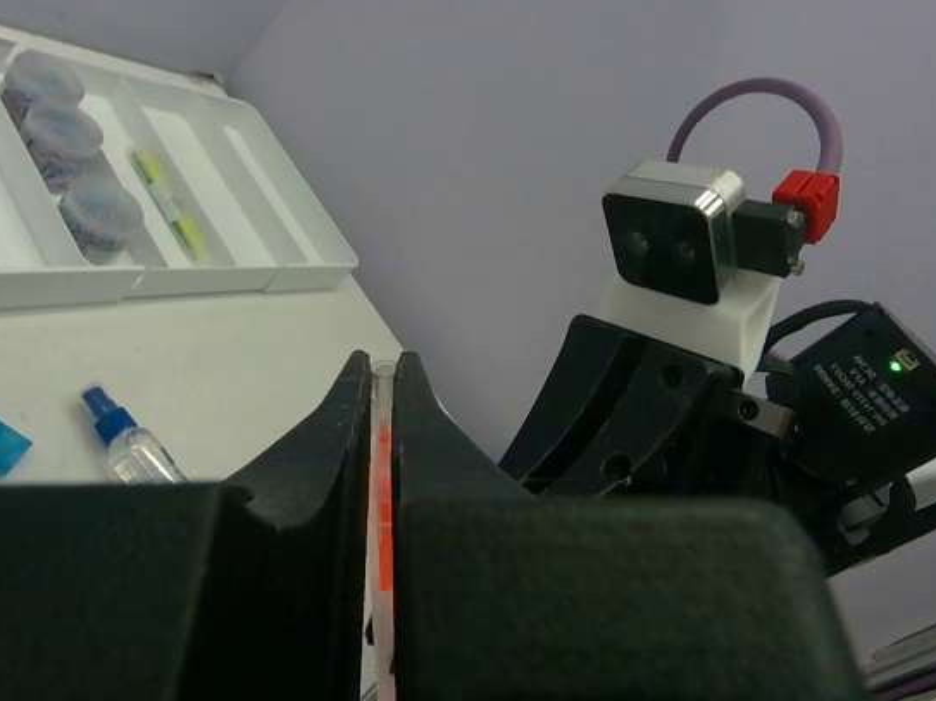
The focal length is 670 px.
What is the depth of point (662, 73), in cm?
71.1
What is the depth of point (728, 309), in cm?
22.1
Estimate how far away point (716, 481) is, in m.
0.214
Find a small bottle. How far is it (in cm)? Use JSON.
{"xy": [137, 455], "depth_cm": 43.4}
